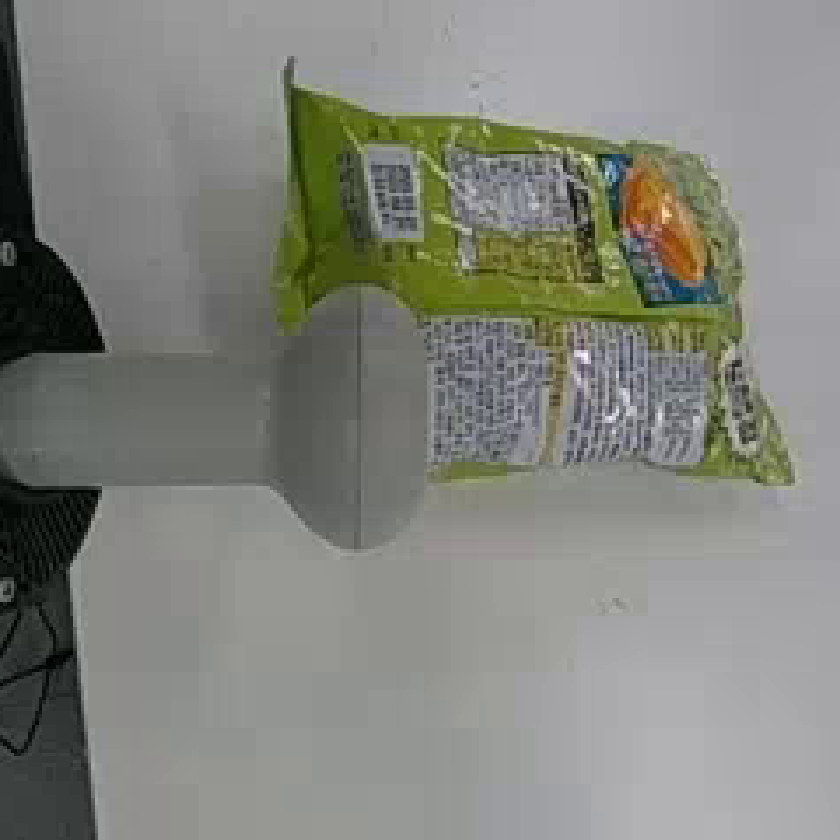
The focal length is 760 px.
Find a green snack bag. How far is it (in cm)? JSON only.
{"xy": [544, 236], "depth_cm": 30.2}
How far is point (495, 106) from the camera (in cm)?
37.4
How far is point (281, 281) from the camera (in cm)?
28.8
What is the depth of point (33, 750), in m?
0.93
